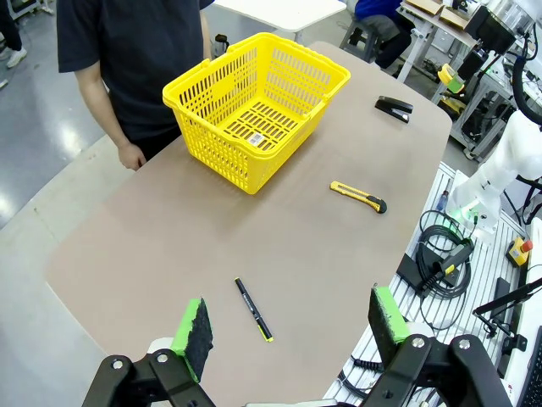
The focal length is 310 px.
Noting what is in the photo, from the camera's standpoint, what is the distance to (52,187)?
1.553 m

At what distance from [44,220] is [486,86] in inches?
114.98

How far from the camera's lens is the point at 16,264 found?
1.289 metres

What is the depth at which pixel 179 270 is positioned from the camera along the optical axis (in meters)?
0.563

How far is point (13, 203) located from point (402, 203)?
82.43 inches

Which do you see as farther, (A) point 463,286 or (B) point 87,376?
(B) point 87,376

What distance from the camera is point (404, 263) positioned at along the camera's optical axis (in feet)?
2.571

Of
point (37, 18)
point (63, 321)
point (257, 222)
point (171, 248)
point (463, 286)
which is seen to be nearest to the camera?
point (171, 248)

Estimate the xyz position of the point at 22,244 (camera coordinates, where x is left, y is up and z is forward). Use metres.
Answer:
(1.426, -0.222, 1.350)

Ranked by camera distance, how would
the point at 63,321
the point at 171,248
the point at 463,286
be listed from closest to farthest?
the point at 171,248
the point at 463,286
the point at 63,321

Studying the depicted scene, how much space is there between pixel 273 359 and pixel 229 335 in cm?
9.2

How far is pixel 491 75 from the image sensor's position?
1.512 m

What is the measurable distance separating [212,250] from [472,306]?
2.542 feet

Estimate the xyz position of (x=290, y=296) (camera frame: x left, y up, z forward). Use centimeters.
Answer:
(-3.9, -17.2, 56.8)

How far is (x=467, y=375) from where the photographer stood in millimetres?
71

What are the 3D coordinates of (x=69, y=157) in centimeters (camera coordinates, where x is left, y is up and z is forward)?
(130.4, 31.7, 168.2)

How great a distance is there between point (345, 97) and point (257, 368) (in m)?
0.783

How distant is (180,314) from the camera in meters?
0.522

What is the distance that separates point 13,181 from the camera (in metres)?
1.524

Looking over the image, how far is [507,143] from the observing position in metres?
0.691

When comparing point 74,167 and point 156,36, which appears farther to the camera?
point 74,167

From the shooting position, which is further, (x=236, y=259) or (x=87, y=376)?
(x=87, y=376)

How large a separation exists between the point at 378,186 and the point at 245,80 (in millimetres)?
426
